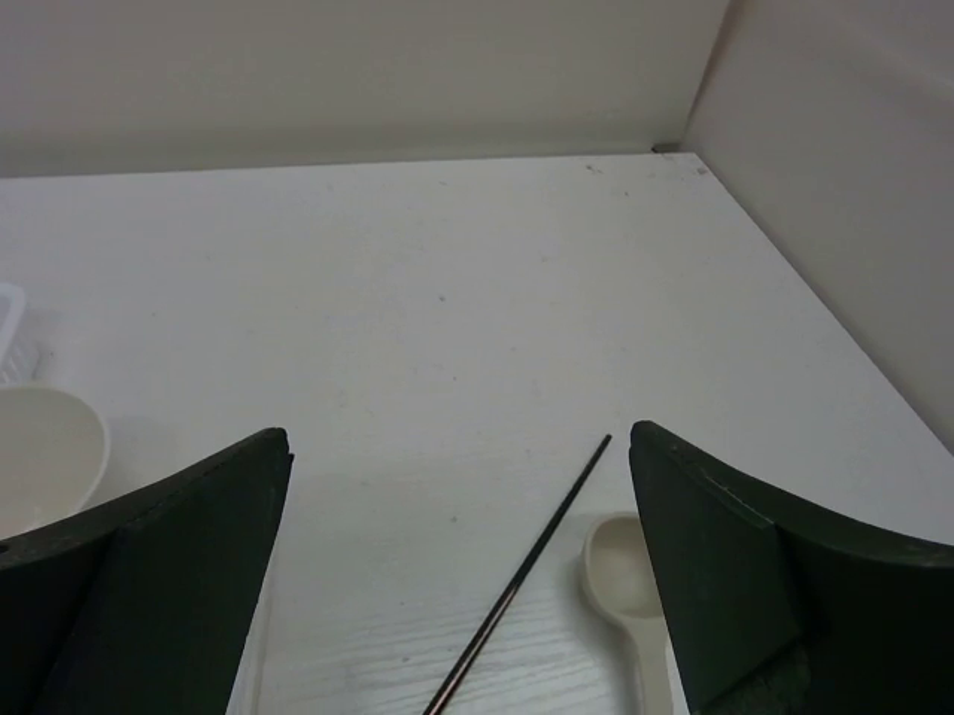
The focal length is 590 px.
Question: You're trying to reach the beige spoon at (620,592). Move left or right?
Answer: right

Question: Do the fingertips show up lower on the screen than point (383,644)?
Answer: no

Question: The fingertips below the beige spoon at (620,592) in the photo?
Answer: no

